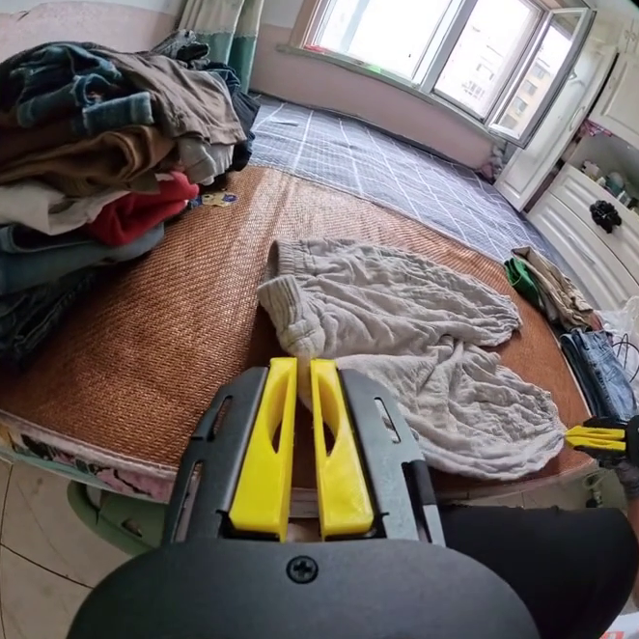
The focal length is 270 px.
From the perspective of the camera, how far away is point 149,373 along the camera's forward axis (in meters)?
0.540

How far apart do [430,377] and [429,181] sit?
9.685 ft

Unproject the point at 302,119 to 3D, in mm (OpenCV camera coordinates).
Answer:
(-190, -2669, 3104)

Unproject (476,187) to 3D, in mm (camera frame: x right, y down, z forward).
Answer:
(2607, -2276, 3899)

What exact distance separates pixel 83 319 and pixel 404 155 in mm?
4113

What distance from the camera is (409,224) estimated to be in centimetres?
172.4

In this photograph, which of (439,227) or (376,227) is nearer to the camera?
(376,227)

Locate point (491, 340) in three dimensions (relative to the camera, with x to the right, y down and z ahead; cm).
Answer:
(79.7, 7.2, 111.5)

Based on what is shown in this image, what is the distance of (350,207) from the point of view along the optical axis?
1544 millimetres

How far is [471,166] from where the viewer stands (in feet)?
14.764

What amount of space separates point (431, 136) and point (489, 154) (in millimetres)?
1264

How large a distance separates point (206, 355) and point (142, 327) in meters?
0.187

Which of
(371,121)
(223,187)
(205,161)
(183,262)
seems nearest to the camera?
(205,161)

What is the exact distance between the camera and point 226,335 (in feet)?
2.219

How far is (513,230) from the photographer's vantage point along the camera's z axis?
10.326ft

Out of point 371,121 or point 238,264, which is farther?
point 371,121

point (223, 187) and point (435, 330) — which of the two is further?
point (223, 187)

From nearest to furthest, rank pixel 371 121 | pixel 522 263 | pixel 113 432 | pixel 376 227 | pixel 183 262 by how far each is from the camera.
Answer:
1. pixel 113 432
2. pixel 183 262
3. pixel 376 227
4. pixel 522 263
5. pixel 371 121

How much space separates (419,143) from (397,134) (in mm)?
448

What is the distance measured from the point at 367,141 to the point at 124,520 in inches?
166.69

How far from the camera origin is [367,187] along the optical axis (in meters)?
1.895

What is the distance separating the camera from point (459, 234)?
203.8cm

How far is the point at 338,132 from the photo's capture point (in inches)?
120.50
